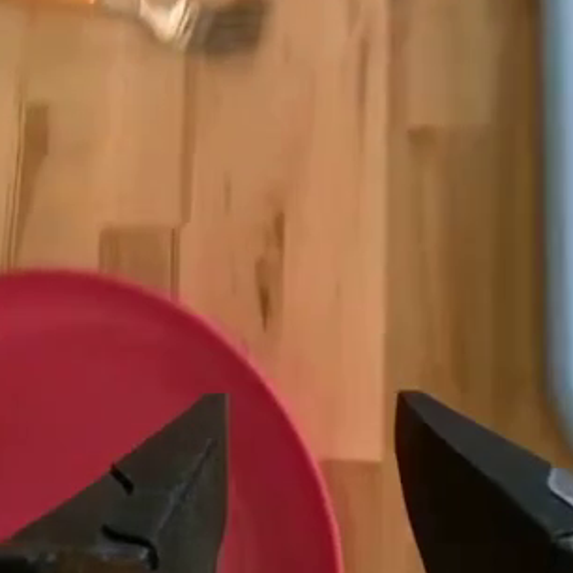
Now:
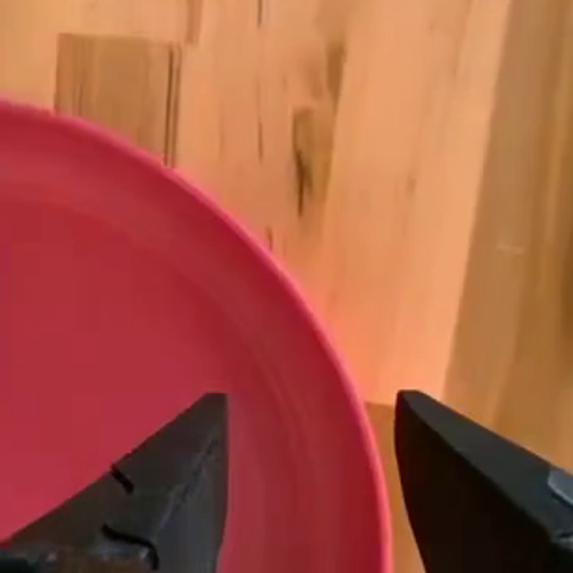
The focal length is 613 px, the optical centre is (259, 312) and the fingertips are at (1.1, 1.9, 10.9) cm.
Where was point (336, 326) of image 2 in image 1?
[295, 405]
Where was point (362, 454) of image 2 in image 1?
[318, 502]
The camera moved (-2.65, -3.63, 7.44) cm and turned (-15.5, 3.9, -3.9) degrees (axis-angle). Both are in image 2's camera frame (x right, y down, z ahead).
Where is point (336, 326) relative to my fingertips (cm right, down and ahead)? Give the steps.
Same point in image 1: (295, 405)
Lens distortion: small
Without the rotation = (295, 405) rotated by (15.5, -3.9, 3.9) degrees = (252, 239)
Parallax in y = 239 - 326 = -87 px
Pixels from centre = 239 - 312 = -73 px
Depth = (focal length * move down - pixels from centre * move ahead) / parallax = (613 * (-3.63) - (-73) * 7.44) / (-87) = (-2225.19 - (-543.12)) / (-87) = -1682.07 / (-87) = 19.3 cm
Right of the camera = (x - centre x) * depth / focal length = (336 - 259) * 19.3 / 613 = 2.4 cm
Down from the camera = (y - centre y) * depth / focal length = (326 - 312) * 19.3 / 613 = 0.4 cm
From the fingertips = (right, down, depth) - fingertips = (2.4, 0.4, 19.3) - (1.1, 1.9, 10.9) = (1.3, -1.5, 8.4) cm
Between the fingers? no
